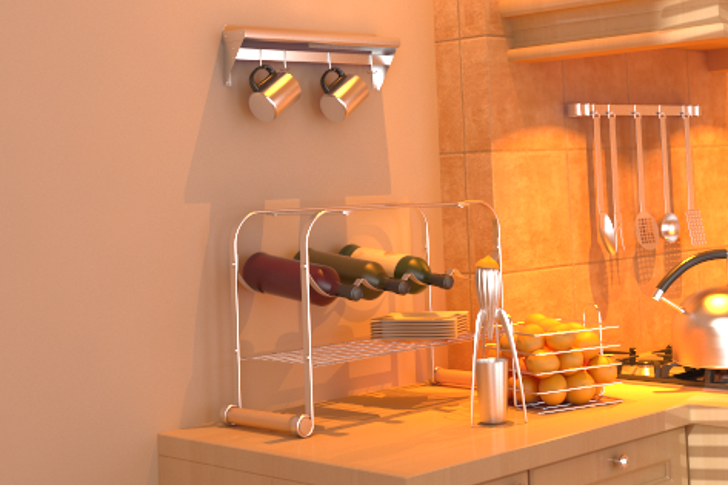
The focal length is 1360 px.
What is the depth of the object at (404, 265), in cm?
262.0
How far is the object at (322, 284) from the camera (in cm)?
245.5
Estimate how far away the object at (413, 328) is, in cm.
264.9
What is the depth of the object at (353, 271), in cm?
253.8
